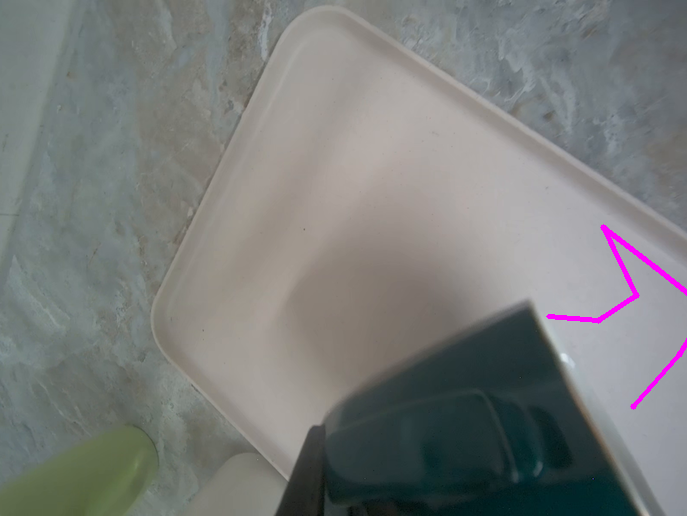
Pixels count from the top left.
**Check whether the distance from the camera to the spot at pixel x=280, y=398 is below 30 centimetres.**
Yes.

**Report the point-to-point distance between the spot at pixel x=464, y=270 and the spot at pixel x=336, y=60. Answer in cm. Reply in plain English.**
approx 14.9 centimetres

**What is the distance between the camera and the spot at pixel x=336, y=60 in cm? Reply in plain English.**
Its depth is about 18.9 centimetres.

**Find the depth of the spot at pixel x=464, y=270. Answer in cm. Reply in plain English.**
About 18.1 centimetres.

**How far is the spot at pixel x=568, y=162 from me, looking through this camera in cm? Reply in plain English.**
It's roughly 16.4 centimetres from the lens.

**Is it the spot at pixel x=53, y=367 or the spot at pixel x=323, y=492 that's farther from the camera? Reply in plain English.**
The spot at pixel x=53, y=367 is further away.

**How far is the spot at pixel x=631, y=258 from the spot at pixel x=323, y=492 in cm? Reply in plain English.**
Roughly 19.3 centimetres in a straight line.

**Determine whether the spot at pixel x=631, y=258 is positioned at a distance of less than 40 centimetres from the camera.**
Yes.

